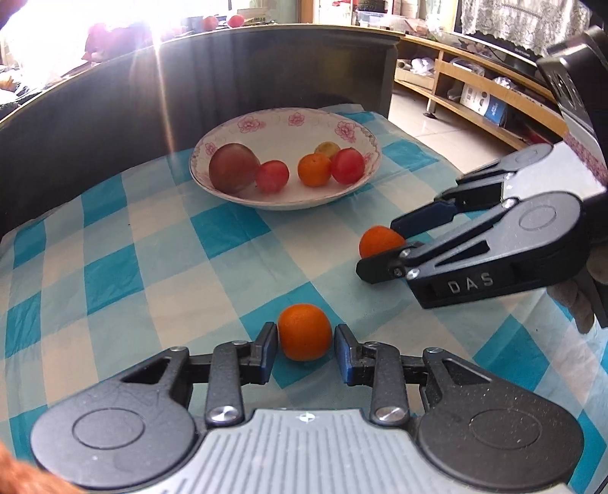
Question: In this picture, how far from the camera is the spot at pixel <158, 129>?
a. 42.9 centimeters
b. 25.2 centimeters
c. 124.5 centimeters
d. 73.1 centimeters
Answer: b. 25.2 centimeters

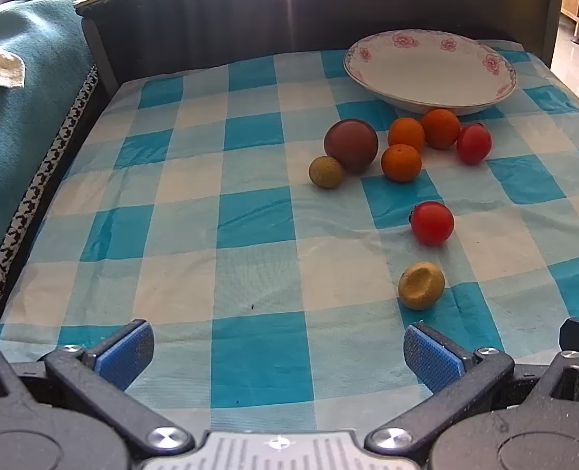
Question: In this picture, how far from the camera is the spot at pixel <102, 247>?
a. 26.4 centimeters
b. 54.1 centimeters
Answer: a. 26.4 centimeters

